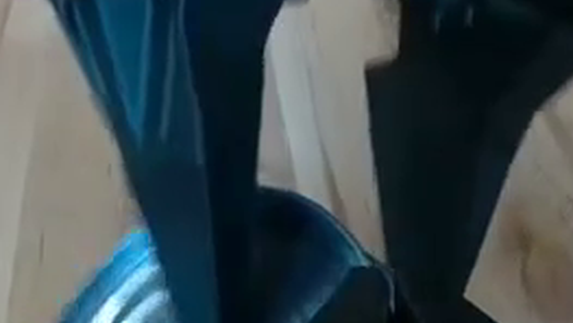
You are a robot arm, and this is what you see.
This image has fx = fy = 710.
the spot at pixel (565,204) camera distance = 8 inches
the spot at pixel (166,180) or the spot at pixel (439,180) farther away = the spot at pixel (439,180)
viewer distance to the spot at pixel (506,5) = 6 inches
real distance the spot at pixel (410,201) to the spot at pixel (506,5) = 2 inches
